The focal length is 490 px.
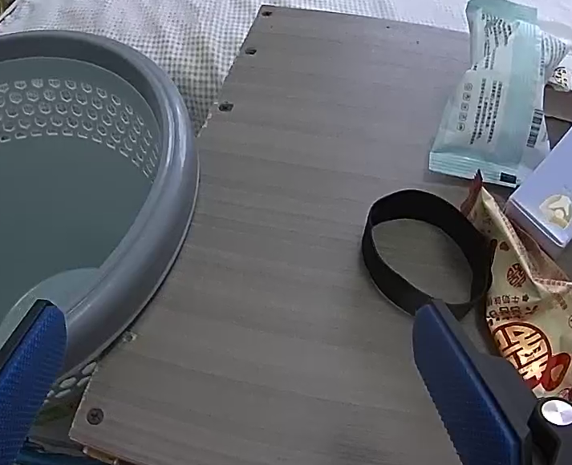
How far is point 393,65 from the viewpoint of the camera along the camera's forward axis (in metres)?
0.299

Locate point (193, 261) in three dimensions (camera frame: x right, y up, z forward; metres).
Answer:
(-0.042, -0.014, 0.221)

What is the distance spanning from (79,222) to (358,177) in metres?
0.286

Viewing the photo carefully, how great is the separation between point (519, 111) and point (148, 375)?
210 millimetres

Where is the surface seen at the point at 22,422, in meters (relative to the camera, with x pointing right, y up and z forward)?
(-0.052, -0.040, 0.084)

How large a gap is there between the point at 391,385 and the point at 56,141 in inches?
12.12

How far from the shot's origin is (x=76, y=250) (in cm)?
44.2

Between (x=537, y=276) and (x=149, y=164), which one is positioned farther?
(x=149, y=164)

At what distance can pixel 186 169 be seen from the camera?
0.751 ft

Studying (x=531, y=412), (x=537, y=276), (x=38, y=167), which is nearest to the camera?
(x=531, y=412)

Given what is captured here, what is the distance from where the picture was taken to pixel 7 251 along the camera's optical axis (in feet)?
1.340

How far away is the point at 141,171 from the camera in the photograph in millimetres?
336

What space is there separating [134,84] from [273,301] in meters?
0.161

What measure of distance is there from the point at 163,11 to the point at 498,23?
0.391 metres

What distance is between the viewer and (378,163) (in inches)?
9.97

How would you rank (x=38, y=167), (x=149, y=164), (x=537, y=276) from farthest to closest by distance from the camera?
(x=38, y=167)
(x=149, y=164)
(x=537, y=276)

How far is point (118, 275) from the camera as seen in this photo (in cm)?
18.8

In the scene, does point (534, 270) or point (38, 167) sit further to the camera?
point (38, 167)

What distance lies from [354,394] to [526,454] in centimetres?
12.2

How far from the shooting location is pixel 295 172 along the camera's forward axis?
251 millimetres

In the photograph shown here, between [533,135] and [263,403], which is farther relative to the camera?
[533,135]

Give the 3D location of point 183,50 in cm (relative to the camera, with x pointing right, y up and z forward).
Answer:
(-10.2, 18.3, 46.4)

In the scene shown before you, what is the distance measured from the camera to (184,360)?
0.195 m
